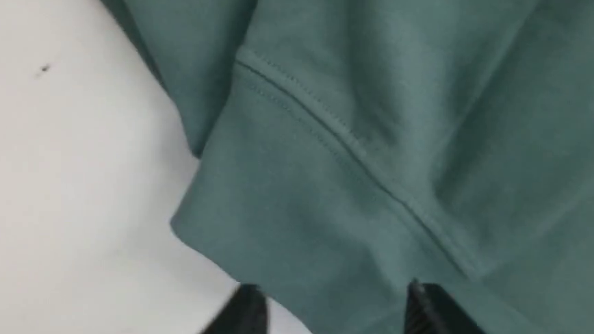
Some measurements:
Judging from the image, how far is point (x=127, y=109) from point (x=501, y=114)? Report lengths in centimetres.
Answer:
11.8 cm
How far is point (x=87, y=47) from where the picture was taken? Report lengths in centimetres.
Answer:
20.0 cm
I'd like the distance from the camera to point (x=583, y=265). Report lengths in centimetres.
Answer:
20.1 cm
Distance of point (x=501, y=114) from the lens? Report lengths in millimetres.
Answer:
187 mm
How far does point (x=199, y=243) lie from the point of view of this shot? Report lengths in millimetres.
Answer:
211 mm
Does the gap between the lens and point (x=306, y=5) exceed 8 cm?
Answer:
yes
